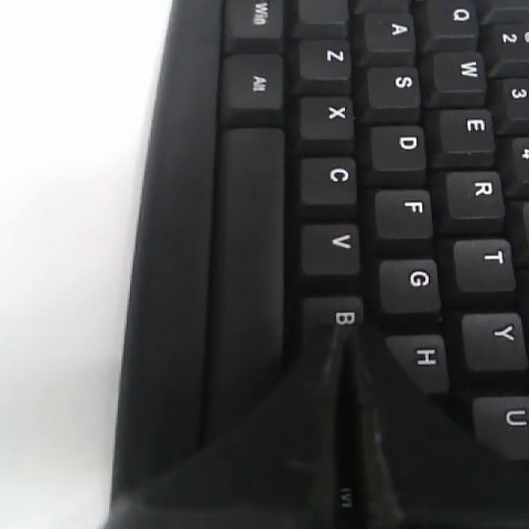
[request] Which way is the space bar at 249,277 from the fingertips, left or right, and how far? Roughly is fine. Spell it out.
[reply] two centimetres to the left
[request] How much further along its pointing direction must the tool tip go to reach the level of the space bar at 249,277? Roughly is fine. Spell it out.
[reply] two centimetres
